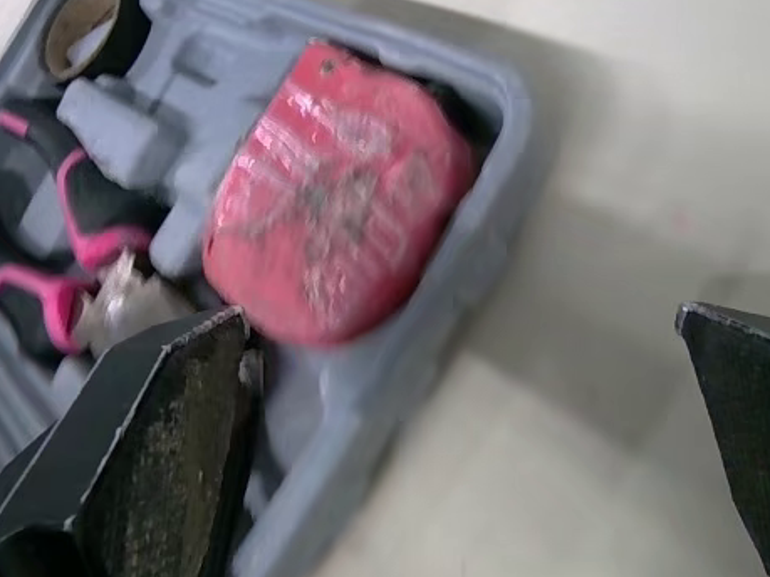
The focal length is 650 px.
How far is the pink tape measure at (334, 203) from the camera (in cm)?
12.5
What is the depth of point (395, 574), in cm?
11.7
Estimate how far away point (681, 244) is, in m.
0.105
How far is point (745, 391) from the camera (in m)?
0.081
